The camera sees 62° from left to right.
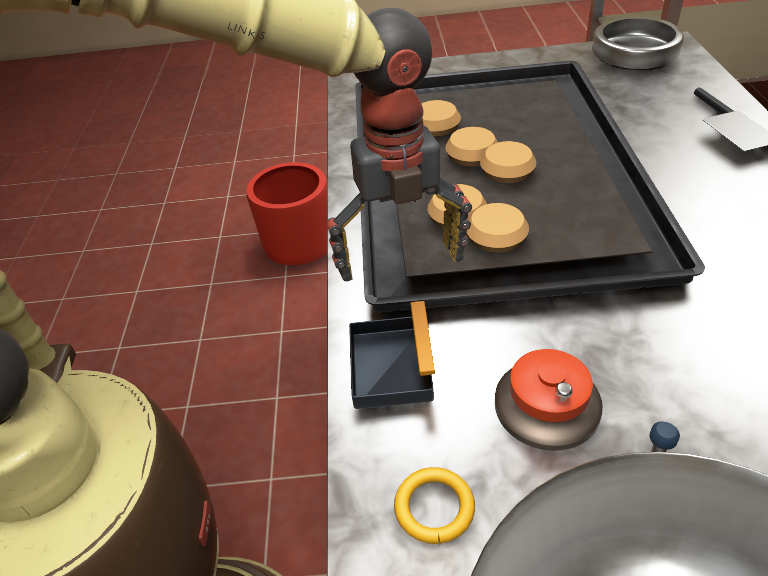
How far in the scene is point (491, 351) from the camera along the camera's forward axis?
3.313 ft

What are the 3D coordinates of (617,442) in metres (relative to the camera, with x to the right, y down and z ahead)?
(0.318, 0.210, 0.877)

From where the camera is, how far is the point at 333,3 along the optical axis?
1.873 feet

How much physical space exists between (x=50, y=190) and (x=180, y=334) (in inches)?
53.25

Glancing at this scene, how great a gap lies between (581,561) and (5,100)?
4.356 metres

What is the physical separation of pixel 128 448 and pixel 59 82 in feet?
12.981

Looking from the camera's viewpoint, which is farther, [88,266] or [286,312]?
[88,266]

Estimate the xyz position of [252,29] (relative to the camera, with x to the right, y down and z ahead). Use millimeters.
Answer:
(-110, -217, 540)

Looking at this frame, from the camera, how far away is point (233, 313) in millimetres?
2446

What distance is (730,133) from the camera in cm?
134.7

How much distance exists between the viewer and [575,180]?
1.250 metres

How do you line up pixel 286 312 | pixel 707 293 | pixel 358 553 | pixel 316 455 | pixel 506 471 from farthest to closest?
pixel 286 312
pixel 316 455
pixel 707 293
pixel 506 471
pixel 358 553

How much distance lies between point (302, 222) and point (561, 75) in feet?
3.803

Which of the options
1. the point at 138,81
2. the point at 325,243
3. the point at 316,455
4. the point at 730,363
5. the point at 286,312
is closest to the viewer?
the point at 730,363

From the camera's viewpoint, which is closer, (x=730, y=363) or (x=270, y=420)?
(x=730, y=363)

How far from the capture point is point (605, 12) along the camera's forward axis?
4189 mm

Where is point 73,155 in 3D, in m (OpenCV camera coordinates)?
(-1.640, -0.700, 3.401)

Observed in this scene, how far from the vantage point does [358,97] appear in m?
1.577

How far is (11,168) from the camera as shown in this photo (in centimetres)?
335.5

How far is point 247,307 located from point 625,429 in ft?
5.891

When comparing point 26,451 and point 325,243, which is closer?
point 26,451

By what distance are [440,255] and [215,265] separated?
1730 mm

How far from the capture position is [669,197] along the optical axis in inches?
49.34
